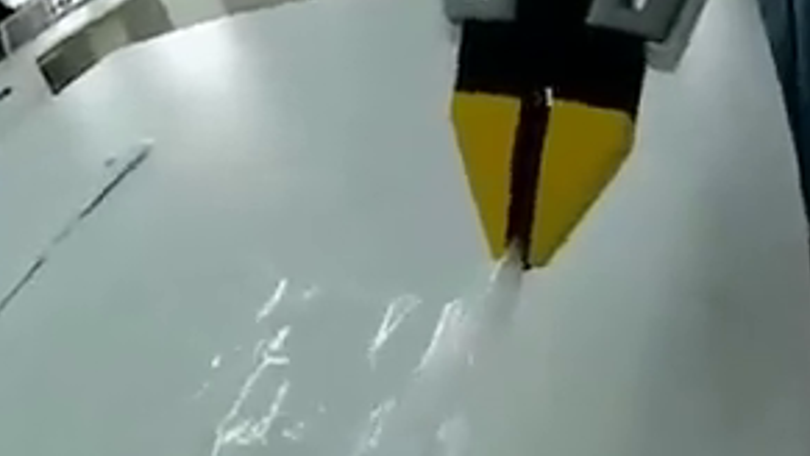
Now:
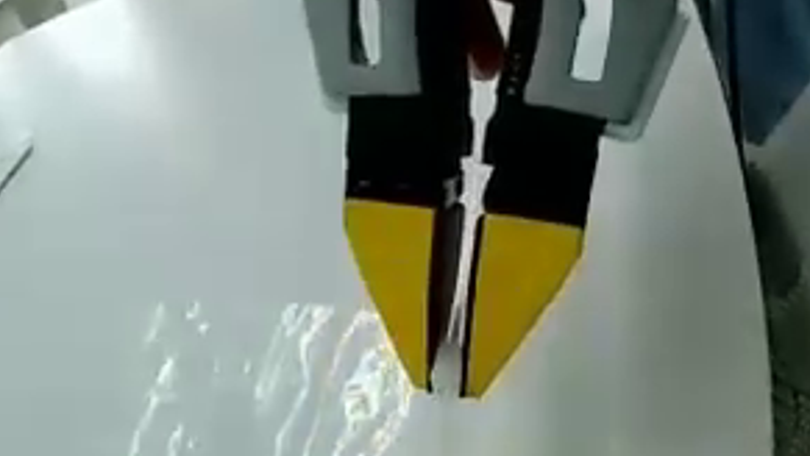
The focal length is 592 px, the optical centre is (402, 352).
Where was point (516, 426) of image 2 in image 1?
[582, 435]
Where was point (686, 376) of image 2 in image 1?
[740, 405]
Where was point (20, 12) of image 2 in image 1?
[127, 25]
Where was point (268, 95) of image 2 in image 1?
[376, 127]
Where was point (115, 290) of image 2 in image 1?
[217, 285]
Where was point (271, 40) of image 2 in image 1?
[380, 76]
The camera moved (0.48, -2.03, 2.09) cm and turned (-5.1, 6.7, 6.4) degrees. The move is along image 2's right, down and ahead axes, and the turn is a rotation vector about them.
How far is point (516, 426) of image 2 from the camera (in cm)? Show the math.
Match in image 1: (582, 435)
Lens distortion: small
With the camera's turn undone = (582, 435) rotated by (5.1, -6.7, -6.4) degrees = (513, 364)
Shift in y = 364 - 426 = -62 px
Pixels from centre = 364 - 352 = 12 px
Depth = (focal length × move down - pixels from centre × move ahead) / shift = (592 × (-2.03) - 12 × 2.09) / (-62) = (-1201.76 - 25.08) / (-62) = -1226.84 / (-62) = 19.8 cm
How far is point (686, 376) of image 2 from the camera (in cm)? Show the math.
Match in image 1: (740, 405)
Lens distortion: too large to triangulate
Depth ≈ 19.7 cm
